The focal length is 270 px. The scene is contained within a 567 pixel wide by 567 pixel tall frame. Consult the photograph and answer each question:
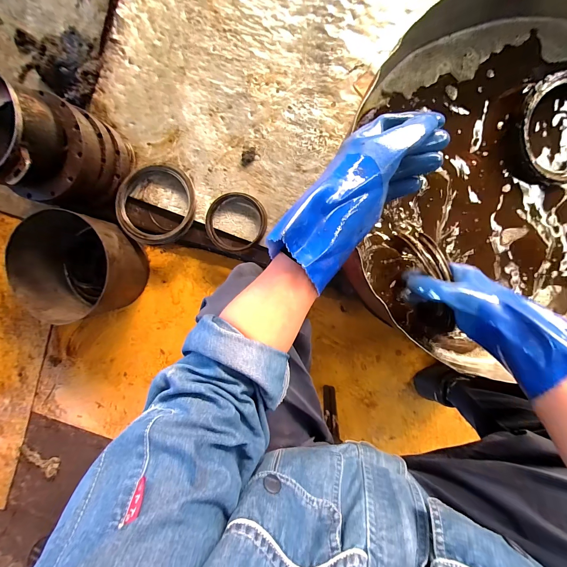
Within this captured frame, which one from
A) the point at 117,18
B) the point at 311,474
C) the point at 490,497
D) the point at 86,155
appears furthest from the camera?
the point at 117,18

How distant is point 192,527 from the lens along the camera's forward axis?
0.169 m

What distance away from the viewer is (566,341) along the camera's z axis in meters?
0.289

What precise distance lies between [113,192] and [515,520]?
3.333 ft

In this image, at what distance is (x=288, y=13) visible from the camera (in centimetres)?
77.7

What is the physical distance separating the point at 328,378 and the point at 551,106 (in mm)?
716

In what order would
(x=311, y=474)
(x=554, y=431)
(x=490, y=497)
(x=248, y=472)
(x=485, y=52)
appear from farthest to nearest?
(x=485, y=52) → (x=490, y=497) → (x=554, y=431) → (x=311, y=474) → (x=248, y=472)

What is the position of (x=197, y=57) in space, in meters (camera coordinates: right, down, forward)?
(-0.256, -0.670, 0.797)

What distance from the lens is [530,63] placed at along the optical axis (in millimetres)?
434

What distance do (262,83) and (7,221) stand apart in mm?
912

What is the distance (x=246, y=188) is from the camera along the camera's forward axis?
0.749m

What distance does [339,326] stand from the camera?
757 mm

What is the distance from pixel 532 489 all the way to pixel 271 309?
434mm

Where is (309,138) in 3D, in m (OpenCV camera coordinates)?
(0.071, -0.399, 0.738)

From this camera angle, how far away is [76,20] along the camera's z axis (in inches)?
33.63

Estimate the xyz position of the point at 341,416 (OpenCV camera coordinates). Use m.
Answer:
(0.164, 0.379, 0.768)

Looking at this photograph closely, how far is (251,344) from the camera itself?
0.245m

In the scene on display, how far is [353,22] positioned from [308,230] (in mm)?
835

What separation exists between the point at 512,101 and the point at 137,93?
0.927m

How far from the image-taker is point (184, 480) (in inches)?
7.30

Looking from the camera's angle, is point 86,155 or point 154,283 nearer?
point 86,155

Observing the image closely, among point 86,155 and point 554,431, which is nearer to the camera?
point 554,431

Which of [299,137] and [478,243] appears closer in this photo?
[478,243]
